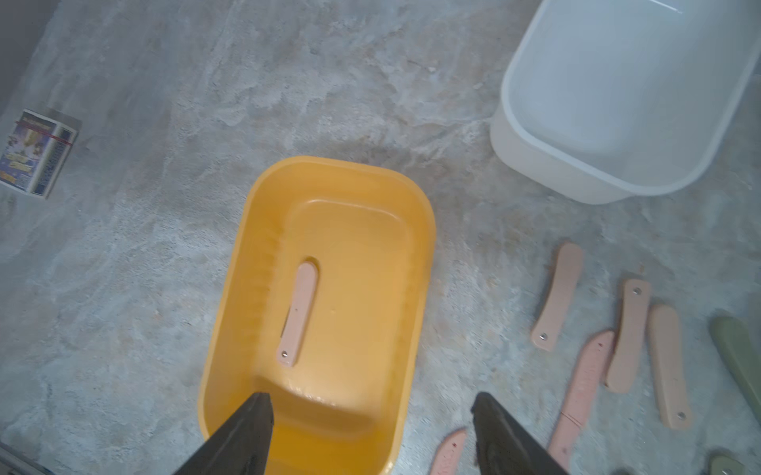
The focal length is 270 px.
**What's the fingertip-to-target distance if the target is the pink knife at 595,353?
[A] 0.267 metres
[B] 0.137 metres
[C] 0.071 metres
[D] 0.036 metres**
A

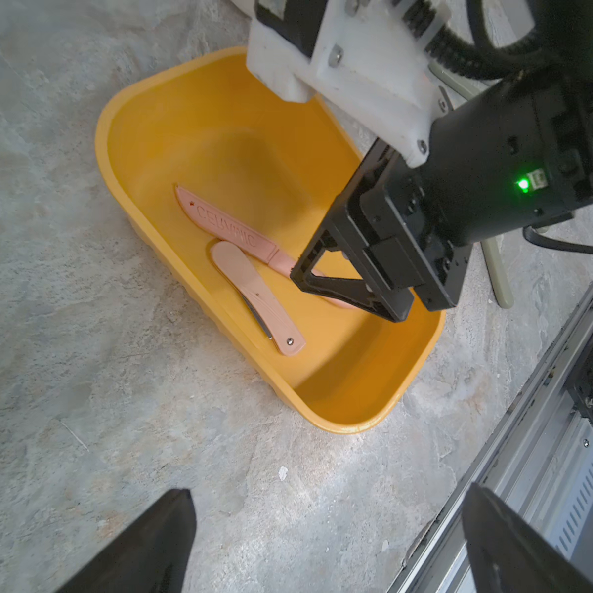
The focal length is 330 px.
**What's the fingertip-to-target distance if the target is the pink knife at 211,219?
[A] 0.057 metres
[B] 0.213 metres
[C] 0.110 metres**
B

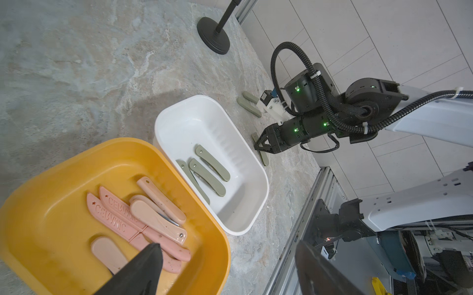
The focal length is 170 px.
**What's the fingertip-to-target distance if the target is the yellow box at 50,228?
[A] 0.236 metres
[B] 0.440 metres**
A

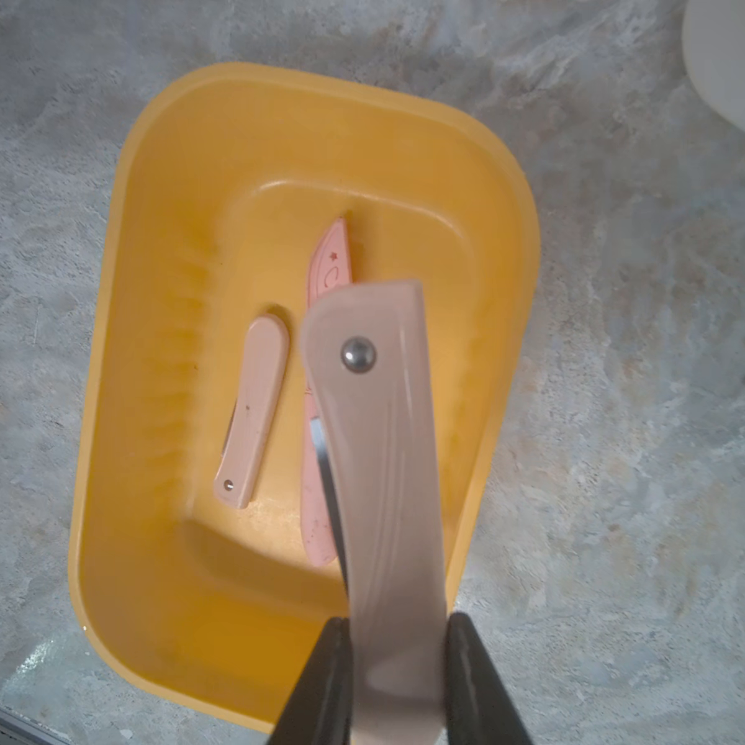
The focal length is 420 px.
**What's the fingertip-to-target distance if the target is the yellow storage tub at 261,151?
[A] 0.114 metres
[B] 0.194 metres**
B

